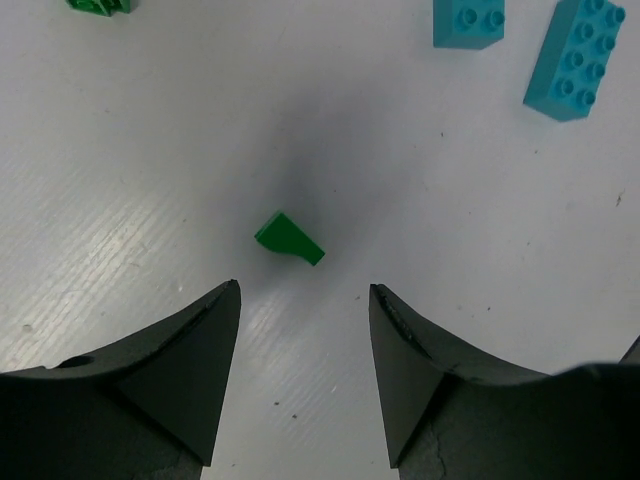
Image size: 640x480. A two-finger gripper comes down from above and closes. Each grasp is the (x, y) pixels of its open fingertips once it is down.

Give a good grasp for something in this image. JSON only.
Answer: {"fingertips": [[264, 271], [313, 213]]}

